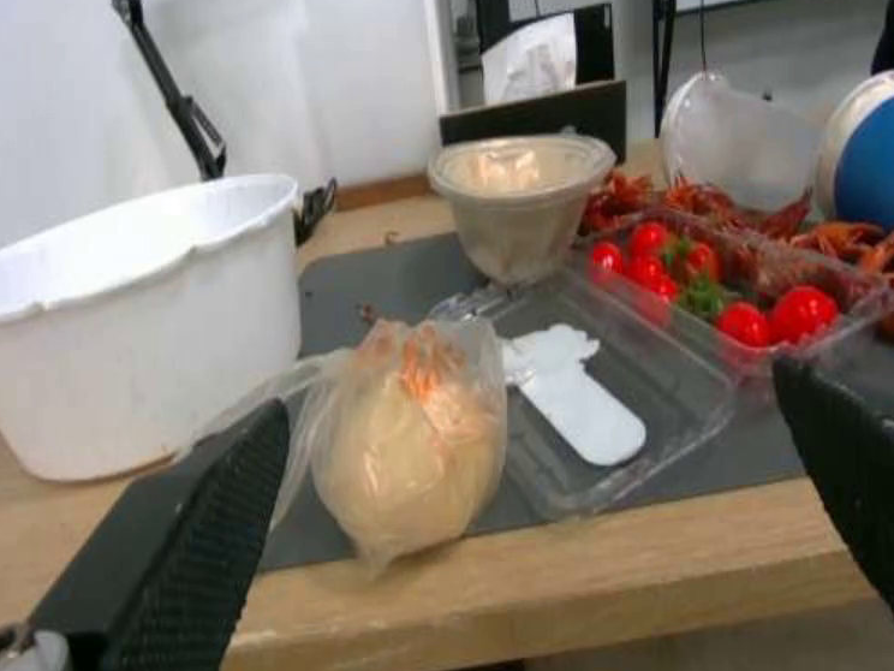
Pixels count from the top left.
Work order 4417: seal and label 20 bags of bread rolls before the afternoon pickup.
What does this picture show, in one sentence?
A robot gripper's view of a wooden table with a dark mat, holding a bun-like item in a plastic bag, a white tub, a lidded bowl, and trays of tomatoes and red crayfish-like items.

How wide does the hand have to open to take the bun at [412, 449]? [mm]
84 mm or so.

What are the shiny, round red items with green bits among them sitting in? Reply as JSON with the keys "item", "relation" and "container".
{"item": "tomatoes", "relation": "in", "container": "clear plastic tray"}

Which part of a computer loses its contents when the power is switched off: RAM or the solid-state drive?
RAM

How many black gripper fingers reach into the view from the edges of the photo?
There are two black gripper fingers in view.

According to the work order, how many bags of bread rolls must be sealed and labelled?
20 bags

